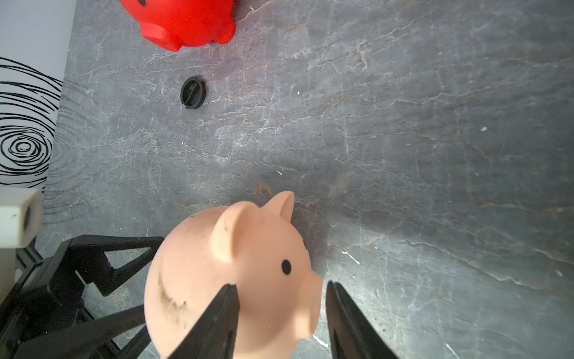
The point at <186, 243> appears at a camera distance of 0.12 m.
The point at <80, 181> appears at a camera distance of 0.35 m.
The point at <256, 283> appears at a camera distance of 0.10 m.
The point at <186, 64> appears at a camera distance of 0.25 m.
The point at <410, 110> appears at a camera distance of 0.15 m.
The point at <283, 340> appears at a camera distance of 0.11 m.
